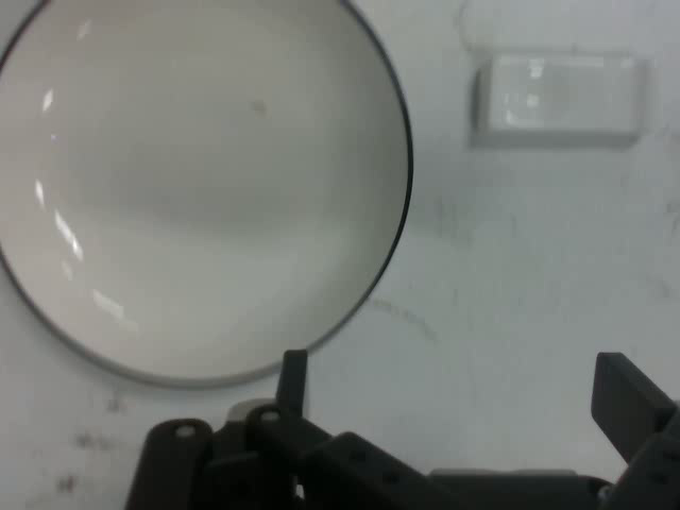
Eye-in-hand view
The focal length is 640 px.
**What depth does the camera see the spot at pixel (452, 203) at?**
303 mm.

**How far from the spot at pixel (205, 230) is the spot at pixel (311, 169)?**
56 mm.

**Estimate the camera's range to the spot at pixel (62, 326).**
284 mm.

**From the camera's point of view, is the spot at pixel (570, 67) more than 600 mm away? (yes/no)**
No.

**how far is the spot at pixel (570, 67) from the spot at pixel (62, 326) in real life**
255 mm.

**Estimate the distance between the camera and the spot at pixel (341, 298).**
289 mm.

